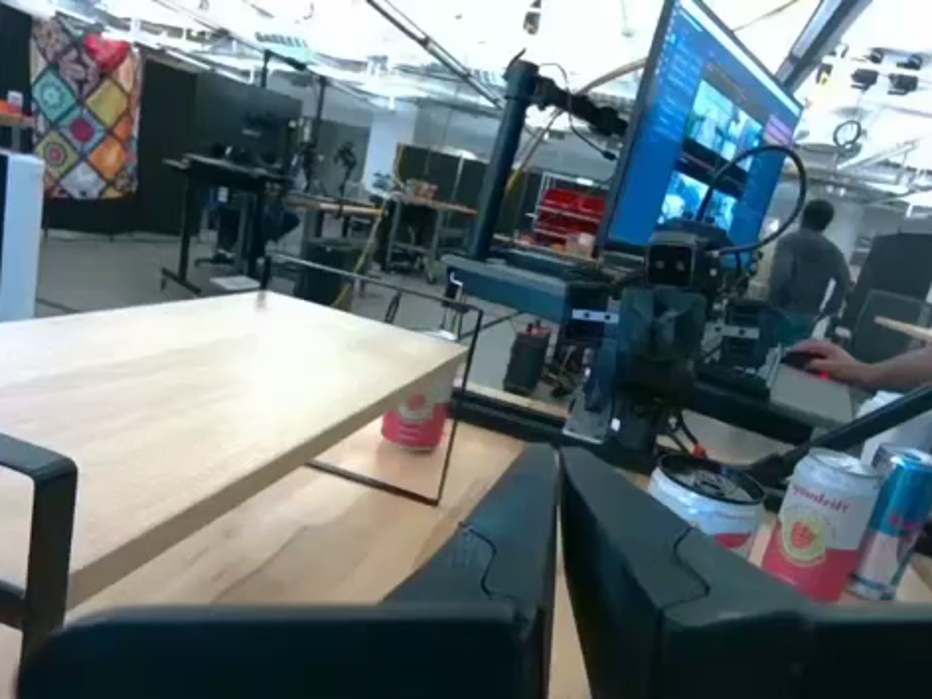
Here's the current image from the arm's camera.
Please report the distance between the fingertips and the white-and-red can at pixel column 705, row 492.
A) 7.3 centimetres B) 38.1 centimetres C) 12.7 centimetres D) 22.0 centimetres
D
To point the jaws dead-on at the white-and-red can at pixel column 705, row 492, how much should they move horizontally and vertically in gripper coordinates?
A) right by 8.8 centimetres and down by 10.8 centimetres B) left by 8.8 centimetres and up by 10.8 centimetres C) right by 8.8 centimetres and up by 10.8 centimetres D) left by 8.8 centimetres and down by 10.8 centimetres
A
